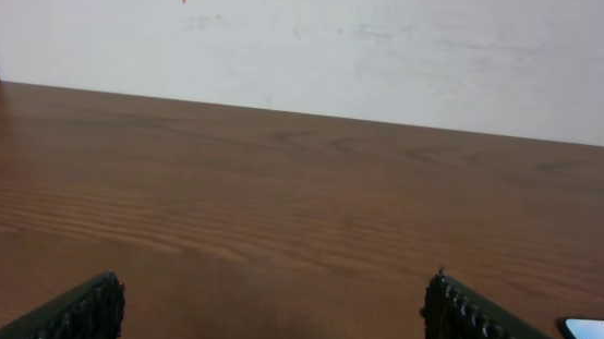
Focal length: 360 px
Query: You're looking through the wrist camera. How would you move to aim straight at the phone at (593,336)? I need it in inches. Roughly is fine.
Result: right by 10 / down by 6
Query: Measured only along the gripper's pointing direction, how far away from the fingertips is the phone at (593,336)? I need it in inches. Roughly is fine. Number only.
Result: 5
